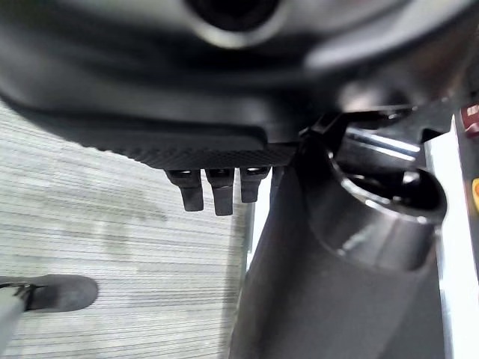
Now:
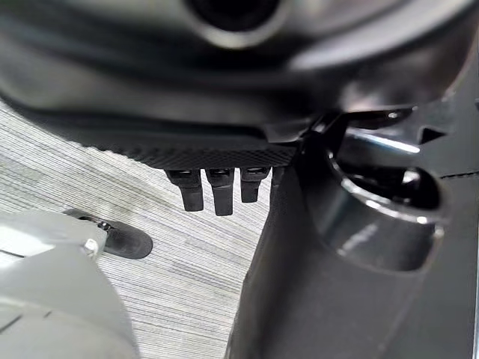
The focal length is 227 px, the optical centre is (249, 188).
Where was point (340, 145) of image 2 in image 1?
on the gripper
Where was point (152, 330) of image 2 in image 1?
out of view
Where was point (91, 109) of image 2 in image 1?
on the gripper
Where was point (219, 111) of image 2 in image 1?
on the gripper
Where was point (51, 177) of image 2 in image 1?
out of view
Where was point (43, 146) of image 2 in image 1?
out of view
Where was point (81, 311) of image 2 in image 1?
out of view
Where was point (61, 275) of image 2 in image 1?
out of view
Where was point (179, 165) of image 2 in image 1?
on the gripper
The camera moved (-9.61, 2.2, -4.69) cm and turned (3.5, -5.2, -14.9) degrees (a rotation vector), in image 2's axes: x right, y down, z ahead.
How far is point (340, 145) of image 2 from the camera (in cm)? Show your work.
Match in image 1: it moves with the camera, so can't triangulate
Depth by eye ~ 5.7 cm
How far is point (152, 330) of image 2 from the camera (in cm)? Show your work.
Match in image 1: out of view, so can't triangulate
Depth by eye ~ 60.8 cm
